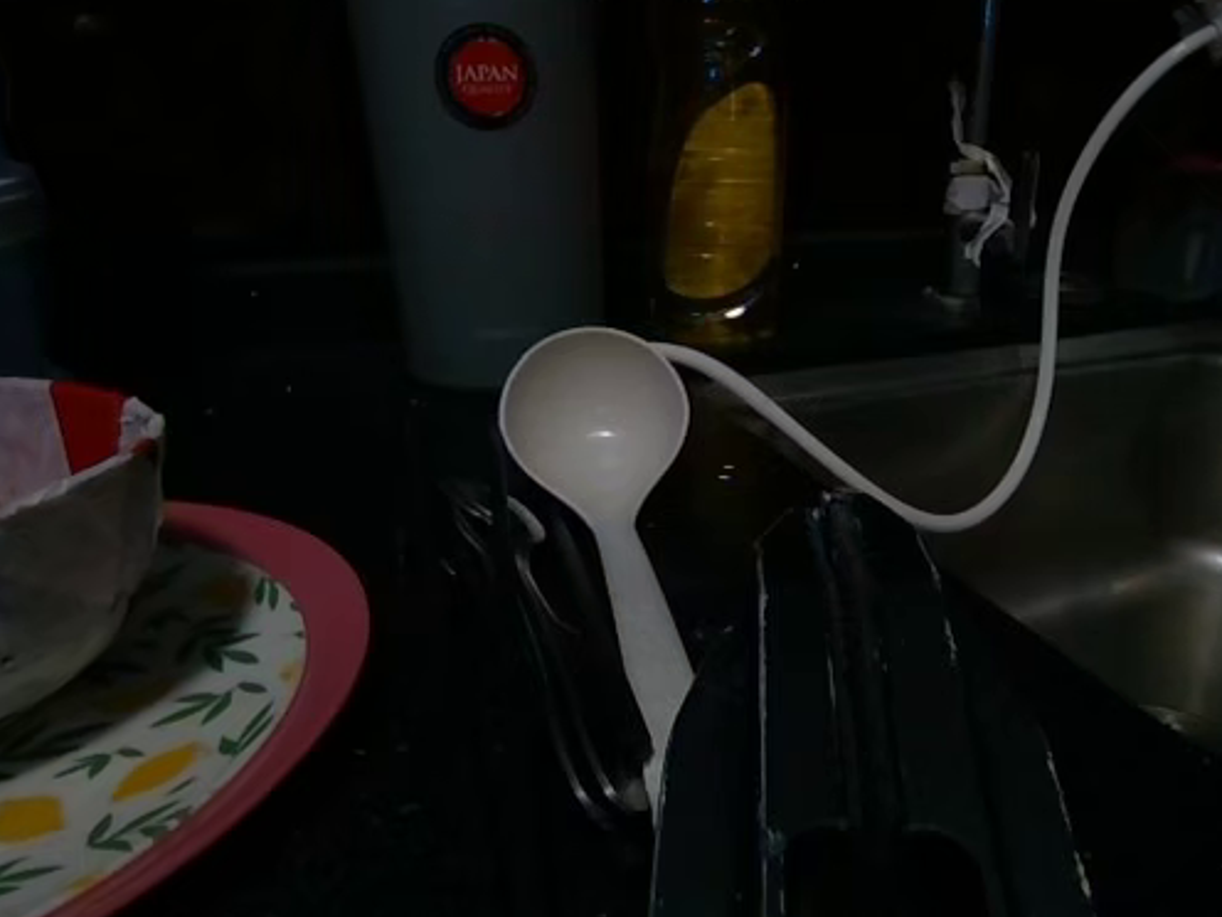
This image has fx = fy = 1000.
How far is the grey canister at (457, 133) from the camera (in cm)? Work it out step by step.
Real span ≈ 10.9 cm
Edges: (374, 147), (595, 111)
Apparent span = √((595 - 374)² + (147 - 111)²) = 224 px
Depth = focal length · real span / apparent span = 1000 · 10.9 / 224 = 48.7 cm
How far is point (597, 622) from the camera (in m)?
0.276
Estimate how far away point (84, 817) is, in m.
0.208
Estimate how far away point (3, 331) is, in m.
0.434
